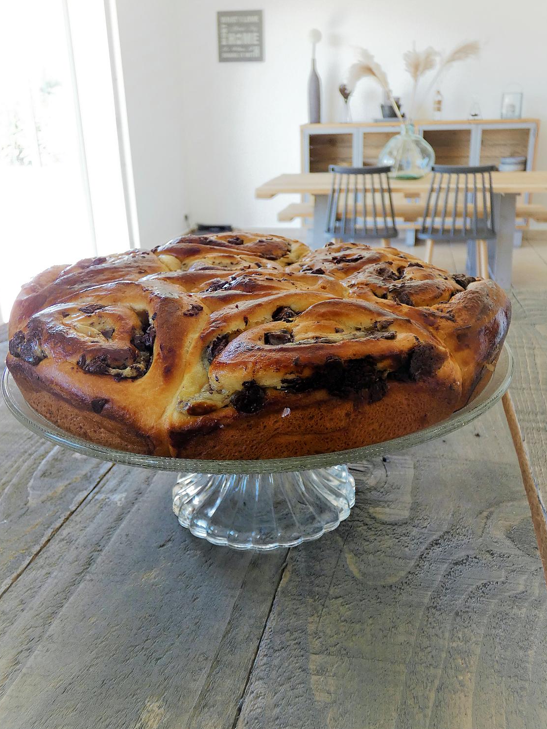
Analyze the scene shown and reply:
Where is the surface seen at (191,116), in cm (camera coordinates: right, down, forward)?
(-70, -211, 542)

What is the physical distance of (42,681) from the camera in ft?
1.59

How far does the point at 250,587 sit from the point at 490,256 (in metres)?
3.49

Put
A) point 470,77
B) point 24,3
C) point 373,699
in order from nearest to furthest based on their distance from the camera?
1. point 373,699
2. point 24,3
3. point 470,77

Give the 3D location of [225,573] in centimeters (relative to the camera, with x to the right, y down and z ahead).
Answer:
(-5, 20, 60)

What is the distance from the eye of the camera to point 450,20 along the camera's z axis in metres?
4.80

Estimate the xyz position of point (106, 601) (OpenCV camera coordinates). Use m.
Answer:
(-0.15, 0.21, 0.56)

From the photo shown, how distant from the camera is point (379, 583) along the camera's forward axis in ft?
1.89

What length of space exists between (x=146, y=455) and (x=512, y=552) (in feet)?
1.19

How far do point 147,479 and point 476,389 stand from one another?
0.40m

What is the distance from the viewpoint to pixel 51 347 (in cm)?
64

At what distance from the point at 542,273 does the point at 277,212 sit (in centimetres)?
246

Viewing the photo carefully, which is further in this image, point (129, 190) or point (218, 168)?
point (218, 168)

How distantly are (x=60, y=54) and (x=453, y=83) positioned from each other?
290 cm

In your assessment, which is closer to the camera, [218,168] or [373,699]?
[373,699]

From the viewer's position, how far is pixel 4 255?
3.32 meters

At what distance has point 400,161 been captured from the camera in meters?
3.68

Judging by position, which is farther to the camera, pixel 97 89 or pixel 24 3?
pixel 97 89

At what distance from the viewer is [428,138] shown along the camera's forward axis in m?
5.04

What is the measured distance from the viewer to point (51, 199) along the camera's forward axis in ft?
12.5

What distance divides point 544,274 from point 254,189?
2.59 m

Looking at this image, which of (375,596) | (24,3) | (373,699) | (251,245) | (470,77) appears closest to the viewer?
(373,699)

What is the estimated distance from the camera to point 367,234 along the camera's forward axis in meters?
3.48
